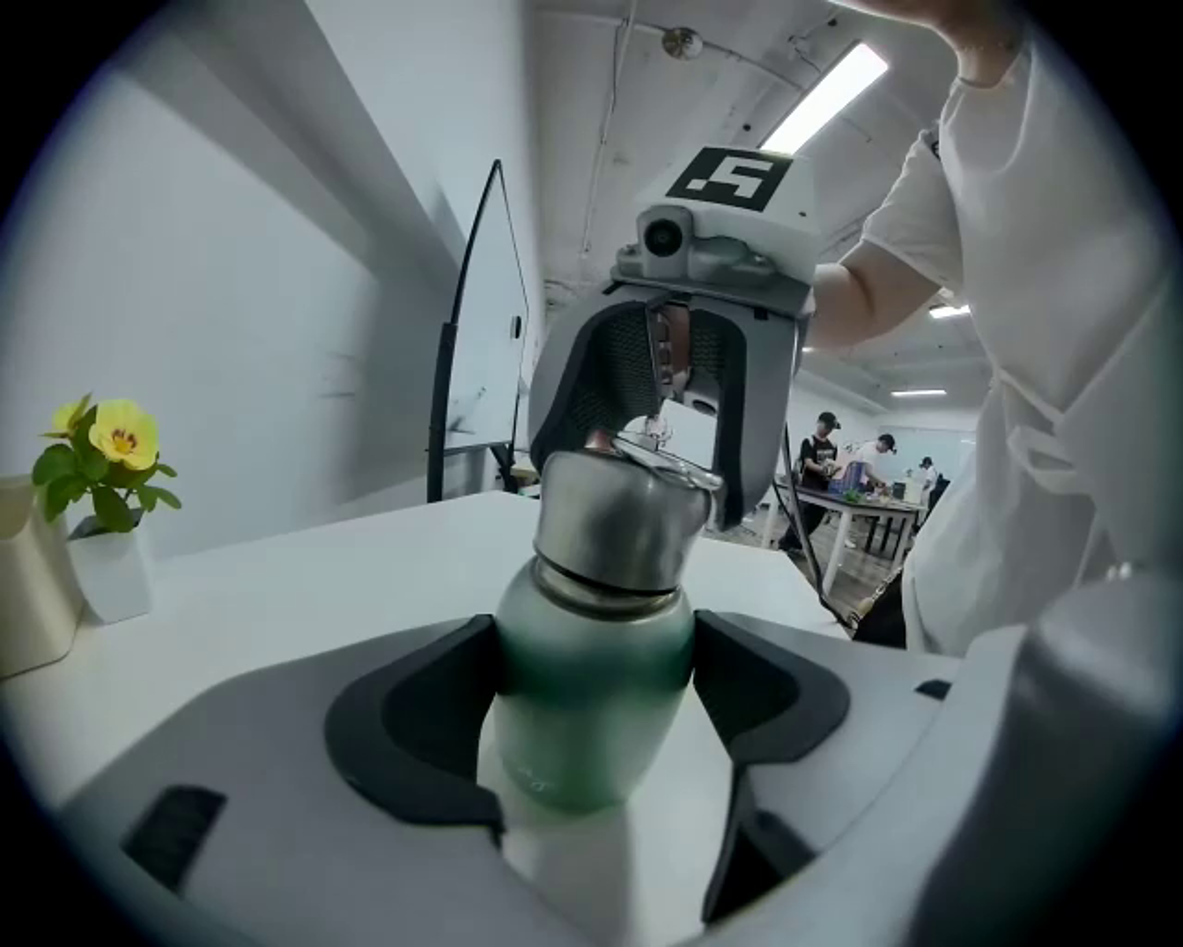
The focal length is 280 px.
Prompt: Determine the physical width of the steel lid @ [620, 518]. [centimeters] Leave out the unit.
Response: 4.1

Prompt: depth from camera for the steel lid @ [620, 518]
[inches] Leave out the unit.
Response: 2.5

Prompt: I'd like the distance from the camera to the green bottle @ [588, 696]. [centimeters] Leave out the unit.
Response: 6.2

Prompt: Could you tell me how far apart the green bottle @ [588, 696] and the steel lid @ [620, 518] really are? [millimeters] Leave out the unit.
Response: 49

